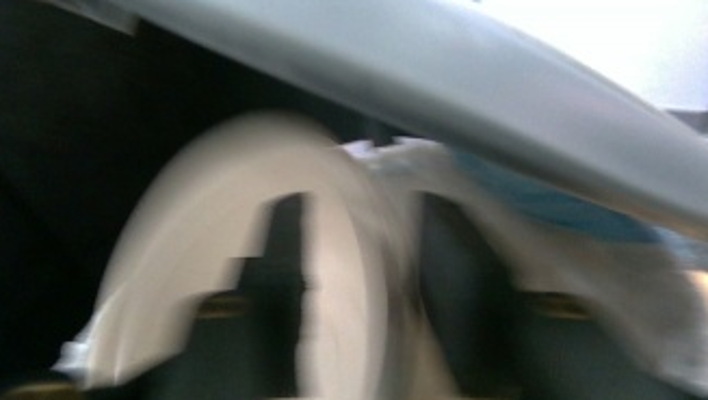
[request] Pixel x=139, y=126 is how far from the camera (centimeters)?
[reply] 119.2
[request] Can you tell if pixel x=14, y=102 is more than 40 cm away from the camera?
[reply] Yes
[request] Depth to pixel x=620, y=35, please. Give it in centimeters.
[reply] 157.9
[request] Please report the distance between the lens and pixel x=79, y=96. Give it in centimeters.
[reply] 106.3
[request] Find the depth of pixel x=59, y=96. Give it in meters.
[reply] 1.031
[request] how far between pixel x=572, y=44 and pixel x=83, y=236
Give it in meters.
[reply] 1.657
